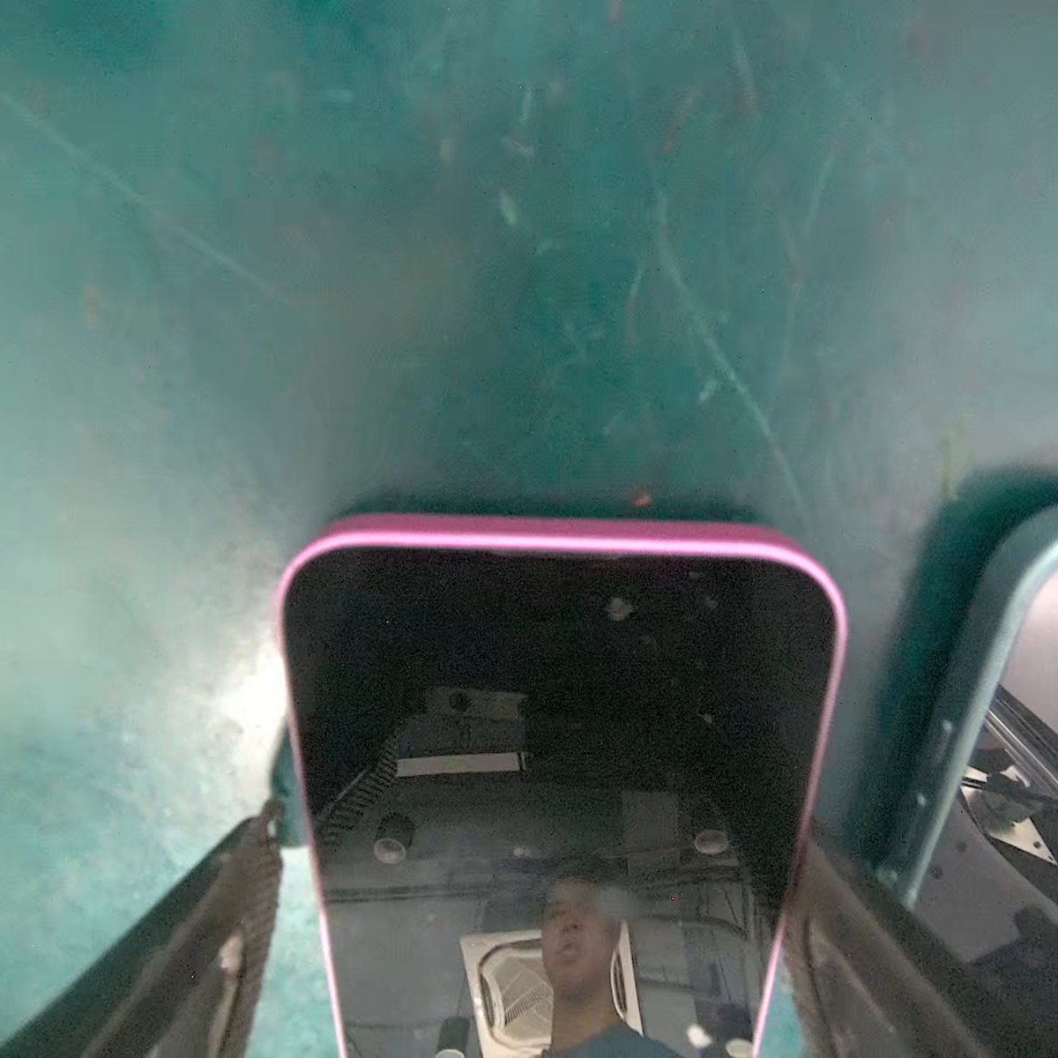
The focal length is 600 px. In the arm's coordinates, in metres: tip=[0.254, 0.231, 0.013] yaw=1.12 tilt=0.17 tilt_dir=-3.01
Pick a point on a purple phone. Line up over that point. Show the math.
Purple phone: pixel (560, 711)
Where the gripper would land: (520, 850)
Error right in the picture: about 0.005 m
Error up in the picture: about 0.026 m
Picture right, in the arm's axes = (cos(yaw), sin(yaw)) = (cos(1.12), sin(1.12)) = (0.436, 0.900)
Picture up, in the arm's axes = (-sin(yaw), cos(yaw)) = (-0.900, 0.436)
Move = error right * picture right + error up * picture up = 0.005 * (0.436, 0.900) + 0.026 * (-0.900, 0.436) = (-0.021, 0.016) m
Target = tip + move = (0.254, 0.231) + (-0.021, 0.016) = (0.233, 0.247) m
Length of the move = sqrt((-0.021)^2 + 0.016^2) = 0.026 m
Already lined up (within 0.02 m)? 0.026 >= 0.02, so no
